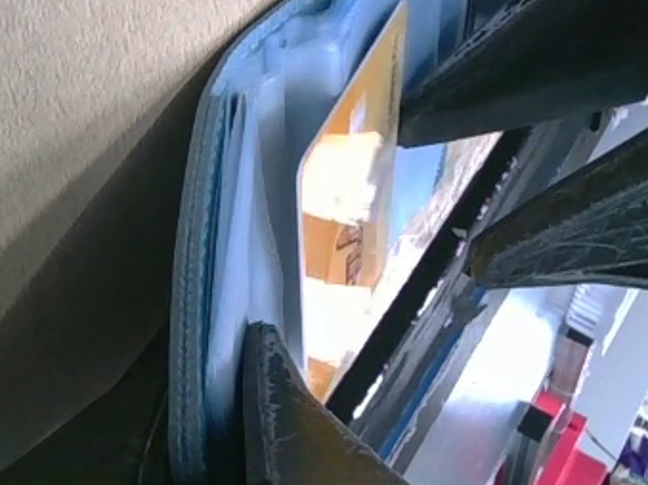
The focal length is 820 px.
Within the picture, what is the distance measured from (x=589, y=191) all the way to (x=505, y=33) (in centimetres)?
4.2

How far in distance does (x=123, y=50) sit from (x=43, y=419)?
0.061 meters

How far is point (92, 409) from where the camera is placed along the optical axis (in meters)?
0.097

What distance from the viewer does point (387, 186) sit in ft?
0.649

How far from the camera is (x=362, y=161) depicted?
174mm

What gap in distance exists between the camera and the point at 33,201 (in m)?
0.107

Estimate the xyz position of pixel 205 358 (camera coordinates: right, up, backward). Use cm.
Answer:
(-1.5, -1.5, -10.4)

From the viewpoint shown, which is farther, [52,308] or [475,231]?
[475,231]

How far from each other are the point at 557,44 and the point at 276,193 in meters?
0.081

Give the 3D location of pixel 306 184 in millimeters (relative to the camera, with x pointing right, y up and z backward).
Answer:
(-4, 11, -155)

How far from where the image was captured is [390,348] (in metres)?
0.300

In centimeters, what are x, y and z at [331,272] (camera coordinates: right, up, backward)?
(0.1, -0.6, -18.4)

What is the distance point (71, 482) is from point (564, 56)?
151 mm

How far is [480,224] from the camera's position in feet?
1.092

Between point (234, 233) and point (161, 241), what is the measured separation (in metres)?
0.020

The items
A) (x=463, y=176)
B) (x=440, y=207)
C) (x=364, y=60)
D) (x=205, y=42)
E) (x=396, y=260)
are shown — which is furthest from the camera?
(x=463, y=176)

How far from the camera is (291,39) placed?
0.138 meters

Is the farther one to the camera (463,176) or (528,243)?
(463,176)

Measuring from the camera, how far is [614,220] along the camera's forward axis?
0.537 ft

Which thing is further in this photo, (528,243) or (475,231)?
(475,231)

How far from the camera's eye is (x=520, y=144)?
342 millimetres

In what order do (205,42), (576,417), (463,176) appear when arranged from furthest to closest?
1. (576,417)
2. (463,176)
3. (205,42)

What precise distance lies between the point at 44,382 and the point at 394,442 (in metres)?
0.236
